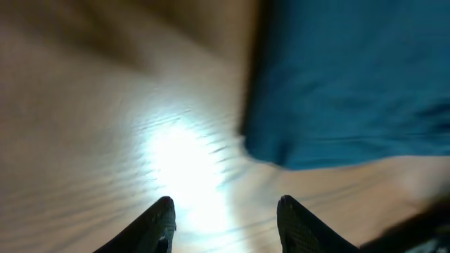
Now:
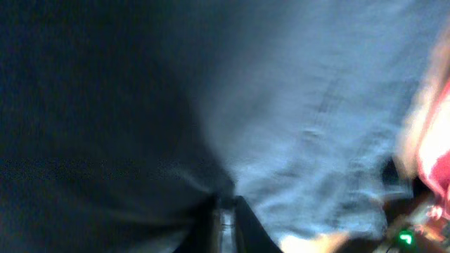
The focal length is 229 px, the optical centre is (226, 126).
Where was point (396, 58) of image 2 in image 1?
out of view
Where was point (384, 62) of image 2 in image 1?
out of view
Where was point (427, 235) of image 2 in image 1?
out of view
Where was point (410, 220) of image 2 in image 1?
out of view
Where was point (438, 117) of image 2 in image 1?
out of view
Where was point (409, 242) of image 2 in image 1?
out of view
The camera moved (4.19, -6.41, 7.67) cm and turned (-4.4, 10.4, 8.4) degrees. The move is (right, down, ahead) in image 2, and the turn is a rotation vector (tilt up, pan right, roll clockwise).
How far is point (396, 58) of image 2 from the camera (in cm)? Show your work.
Same point in image 1: out of view, so can't triangulate
Depth by eye ≈ 18.7 cm
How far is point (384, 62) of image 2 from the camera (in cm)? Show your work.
Same point in image 1: out of view, so can't triangulate
Depth by eye ≈ 18.0 cm
